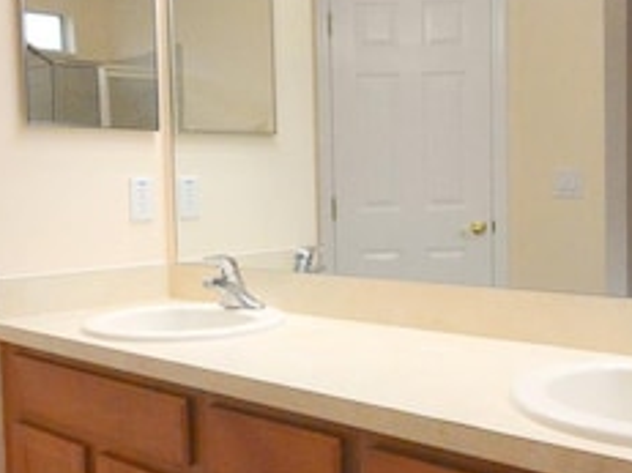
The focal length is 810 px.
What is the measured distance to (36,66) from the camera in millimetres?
1977

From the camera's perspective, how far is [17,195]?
195cm

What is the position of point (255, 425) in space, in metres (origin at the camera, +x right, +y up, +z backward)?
(-0.10, -0.31, -1.33)

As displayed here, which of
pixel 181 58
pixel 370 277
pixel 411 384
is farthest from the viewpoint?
pixel 181 58

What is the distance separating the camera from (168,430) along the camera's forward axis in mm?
1482

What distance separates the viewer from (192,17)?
7.24 ft

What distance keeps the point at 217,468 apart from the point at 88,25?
1.22 meters

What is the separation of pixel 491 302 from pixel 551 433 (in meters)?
0.66

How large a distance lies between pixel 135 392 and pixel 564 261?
33.5 inches

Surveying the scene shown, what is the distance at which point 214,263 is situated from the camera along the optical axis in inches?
80.7

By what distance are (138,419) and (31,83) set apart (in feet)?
2.97

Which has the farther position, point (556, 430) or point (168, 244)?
point (168, 244)

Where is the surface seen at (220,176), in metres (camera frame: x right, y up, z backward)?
(-0.26, 0.16, -2.20)

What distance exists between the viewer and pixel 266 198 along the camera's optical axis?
2.09 metres

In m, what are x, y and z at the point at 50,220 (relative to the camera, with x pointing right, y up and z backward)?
(-0.66, 0.04, -2.01)

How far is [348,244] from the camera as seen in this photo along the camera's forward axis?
6.24ft

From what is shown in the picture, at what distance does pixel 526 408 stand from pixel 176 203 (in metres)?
1.41

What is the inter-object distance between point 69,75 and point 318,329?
91cm

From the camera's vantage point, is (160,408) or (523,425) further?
(160,408)

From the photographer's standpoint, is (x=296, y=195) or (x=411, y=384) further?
(x=296, y=195)

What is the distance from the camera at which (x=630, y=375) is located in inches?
49.9

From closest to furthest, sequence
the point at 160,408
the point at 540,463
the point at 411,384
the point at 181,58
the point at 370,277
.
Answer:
the point at 540,463
the point at 411,384
the point at 160,408
the point at 370,277
the point at 181,58

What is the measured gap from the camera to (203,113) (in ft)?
7.25
